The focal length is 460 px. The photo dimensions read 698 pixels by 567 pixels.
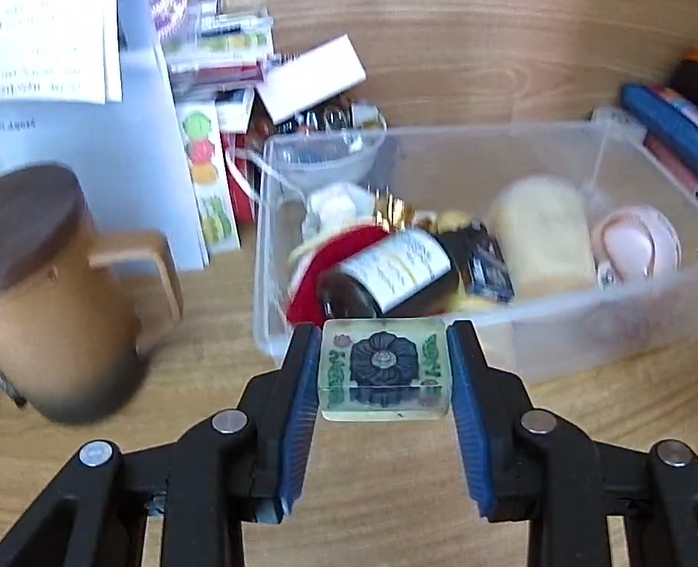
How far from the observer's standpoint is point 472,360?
10.1cm

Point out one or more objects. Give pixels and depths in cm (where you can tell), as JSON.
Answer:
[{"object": "clear plastic bin", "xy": [647, 327]}, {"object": "translucent flower-printed tile", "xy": [383, 371], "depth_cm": 11.6}, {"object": "brown bottle", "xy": [386, 271], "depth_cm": 18.4}]

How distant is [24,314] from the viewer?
0.15 m

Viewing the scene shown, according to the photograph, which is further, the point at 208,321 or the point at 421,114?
the point at 421,114

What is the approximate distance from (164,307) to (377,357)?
20.3 centimetres

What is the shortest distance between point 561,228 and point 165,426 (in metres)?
0.24

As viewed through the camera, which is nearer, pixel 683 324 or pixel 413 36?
pixel 683 324

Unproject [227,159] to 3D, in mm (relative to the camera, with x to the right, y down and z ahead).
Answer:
(-76, -75, 268)

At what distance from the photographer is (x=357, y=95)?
1.204 ft

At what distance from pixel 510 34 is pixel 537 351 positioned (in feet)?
0.98

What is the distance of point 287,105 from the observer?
29.1 centimetres

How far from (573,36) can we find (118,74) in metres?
0.40

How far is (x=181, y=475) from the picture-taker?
6.8cm

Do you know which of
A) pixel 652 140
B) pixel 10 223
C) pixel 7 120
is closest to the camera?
pixel 10 223

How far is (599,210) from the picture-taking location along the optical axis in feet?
1.03

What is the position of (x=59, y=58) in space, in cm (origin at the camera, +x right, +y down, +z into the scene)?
(-13.2, -9.3, 15.5)

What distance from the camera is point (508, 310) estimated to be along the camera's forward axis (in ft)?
0.57

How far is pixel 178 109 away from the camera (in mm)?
239
